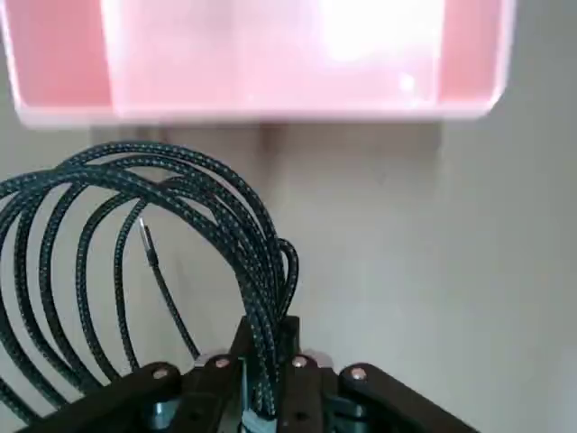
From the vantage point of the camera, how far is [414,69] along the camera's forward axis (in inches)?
11.84

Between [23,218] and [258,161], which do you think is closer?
[23,218]

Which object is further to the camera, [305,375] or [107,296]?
[107,296]

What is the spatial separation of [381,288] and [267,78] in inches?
8.99

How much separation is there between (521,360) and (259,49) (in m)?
0.396

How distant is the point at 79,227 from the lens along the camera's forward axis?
351 millimetres

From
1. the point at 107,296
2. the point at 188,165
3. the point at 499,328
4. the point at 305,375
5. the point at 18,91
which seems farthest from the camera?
the point at 107,296

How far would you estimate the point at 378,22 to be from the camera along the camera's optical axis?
0.974ft

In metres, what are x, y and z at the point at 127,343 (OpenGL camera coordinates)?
(-0.147, -0.110, -0.314)

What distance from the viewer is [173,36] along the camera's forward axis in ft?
1.040

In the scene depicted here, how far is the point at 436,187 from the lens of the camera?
0.322m

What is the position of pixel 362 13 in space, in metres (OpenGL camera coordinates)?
(0.062, 0.178, -0.297)

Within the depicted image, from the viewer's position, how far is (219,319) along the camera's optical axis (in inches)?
14.66

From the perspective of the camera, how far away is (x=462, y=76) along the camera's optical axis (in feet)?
0.810

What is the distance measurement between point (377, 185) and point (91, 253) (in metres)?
0.300

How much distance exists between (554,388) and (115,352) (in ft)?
1.521

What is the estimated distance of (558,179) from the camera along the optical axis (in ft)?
1.022
